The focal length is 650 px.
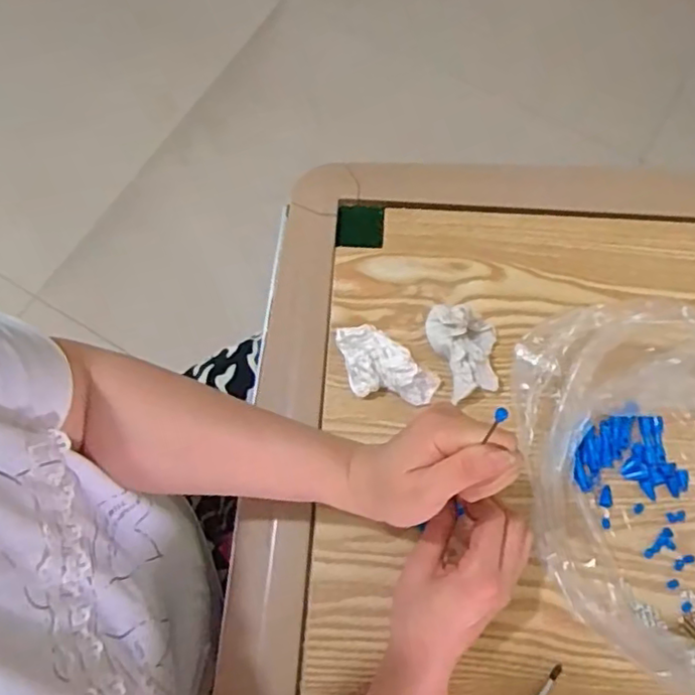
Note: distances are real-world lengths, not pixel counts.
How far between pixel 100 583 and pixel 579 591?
1.073ft

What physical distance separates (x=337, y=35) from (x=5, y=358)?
187.2cm

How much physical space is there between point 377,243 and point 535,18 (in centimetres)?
176.5

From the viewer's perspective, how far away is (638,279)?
21.93 inches

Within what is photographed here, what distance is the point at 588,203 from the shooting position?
1.969ft

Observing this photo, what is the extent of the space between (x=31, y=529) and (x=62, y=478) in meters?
0.043

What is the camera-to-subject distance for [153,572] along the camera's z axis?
1.689 ft

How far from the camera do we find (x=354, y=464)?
392 mm

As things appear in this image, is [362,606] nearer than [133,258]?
Yes

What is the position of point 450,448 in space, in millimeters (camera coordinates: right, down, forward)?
(56, 55, 349)

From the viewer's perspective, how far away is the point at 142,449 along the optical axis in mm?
410

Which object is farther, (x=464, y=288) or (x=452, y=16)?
(x=452, y=16)

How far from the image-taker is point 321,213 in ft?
1.967

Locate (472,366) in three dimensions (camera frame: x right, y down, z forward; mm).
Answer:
(101, 15, 519)

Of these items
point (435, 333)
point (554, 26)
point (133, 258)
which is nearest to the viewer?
point (435, 333)

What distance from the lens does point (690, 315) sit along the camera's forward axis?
432mm

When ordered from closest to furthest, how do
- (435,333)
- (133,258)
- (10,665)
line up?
(10,665) < (435,333) < (133,258)

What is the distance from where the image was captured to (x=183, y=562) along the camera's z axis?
52.6cm

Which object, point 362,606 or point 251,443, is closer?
point 251,443

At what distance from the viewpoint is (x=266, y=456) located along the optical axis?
413 mm

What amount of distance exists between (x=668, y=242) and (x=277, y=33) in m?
1.632

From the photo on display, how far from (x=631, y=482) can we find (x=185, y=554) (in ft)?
1.175

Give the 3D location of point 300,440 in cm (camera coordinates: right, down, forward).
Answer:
(-3.0, 5.9, 41.1)
